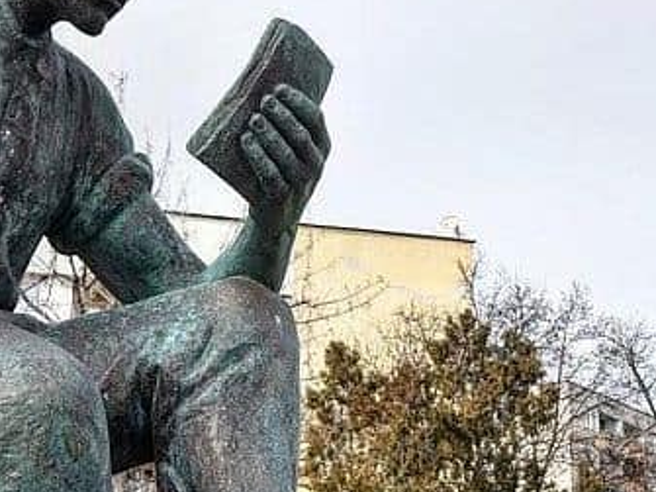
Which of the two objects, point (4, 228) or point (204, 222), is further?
point (204, 222)

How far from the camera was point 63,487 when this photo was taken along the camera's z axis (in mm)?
3208

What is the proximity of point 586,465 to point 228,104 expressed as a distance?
983 inches

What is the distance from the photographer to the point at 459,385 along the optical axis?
2465 cm

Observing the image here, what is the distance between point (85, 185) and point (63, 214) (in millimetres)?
78

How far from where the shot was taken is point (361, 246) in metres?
39.0

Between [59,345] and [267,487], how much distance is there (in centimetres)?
46

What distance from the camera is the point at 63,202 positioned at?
4099 millimetres

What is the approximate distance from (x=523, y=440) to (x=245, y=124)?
21516 mm

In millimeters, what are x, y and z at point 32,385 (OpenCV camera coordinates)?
(-490, 231, 3195)

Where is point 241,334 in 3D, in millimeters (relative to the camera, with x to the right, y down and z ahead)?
(-164, 168, 3646)

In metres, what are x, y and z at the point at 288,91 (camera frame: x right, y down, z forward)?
(-0.07, -0.29, 3.66)

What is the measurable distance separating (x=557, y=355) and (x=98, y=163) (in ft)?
83.4

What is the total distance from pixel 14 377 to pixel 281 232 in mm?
835

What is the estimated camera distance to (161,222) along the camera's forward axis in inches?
167

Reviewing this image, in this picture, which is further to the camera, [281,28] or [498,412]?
[498,412]

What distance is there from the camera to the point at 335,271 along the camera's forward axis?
38919mm

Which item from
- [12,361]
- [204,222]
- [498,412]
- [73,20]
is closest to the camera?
[12,361]

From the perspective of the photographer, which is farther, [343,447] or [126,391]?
[343,447]

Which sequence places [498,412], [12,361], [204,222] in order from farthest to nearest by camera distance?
[204,222] → [498,412] → [12,361]

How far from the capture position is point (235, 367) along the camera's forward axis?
142 inches

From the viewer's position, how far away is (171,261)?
13.8ft

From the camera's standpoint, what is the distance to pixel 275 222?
12.6ft
